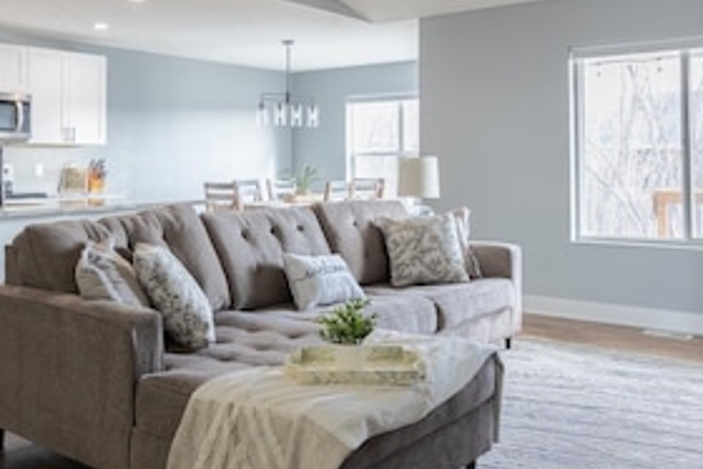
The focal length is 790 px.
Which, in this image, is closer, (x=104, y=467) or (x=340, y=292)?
(x=104, y=467)

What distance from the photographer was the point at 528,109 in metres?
6.34

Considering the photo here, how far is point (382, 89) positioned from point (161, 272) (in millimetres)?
6969

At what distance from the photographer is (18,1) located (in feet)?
18.5

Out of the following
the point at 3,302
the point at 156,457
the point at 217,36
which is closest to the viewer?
the point at 156,457

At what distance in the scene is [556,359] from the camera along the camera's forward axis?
494cm

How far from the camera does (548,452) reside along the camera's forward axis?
348 centimetres

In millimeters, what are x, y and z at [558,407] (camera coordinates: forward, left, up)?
(4051, -977, -809)

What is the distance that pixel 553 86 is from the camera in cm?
621

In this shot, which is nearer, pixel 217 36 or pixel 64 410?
pixel 64 410

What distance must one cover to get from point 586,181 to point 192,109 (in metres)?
4.80

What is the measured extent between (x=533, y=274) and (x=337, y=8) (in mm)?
2661

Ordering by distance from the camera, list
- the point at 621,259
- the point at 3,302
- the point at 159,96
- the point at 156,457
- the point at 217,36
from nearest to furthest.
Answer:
the point at 156,457 → the point at 3,302 → the point at 621,259 → the point at 217,36 → the point at 159,96

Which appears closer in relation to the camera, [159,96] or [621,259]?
[621,259]

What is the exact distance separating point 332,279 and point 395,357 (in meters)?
1.46

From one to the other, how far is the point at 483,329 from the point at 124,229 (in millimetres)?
2177

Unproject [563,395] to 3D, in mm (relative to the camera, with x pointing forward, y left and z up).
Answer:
(4252, -1052, -787)

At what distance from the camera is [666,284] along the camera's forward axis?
5.90 meters

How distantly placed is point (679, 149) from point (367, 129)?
461cm

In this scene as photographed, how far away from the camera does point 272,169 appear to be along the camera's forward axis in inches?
411

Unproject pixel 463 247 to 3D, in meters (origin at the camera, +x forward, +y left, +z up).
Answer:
(4.98, -0.67, -0.06)

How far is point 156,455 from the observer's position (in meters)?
2.62

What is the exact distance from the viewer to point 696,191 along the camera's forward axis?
5909mm
